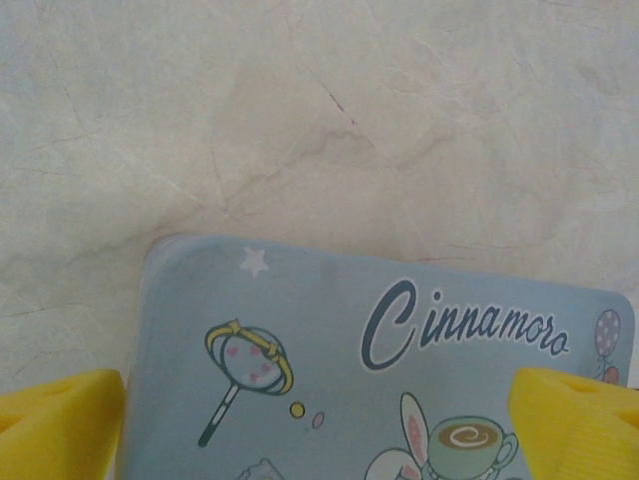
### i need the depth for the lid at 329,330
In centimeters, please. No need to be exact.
roughly 9 cm

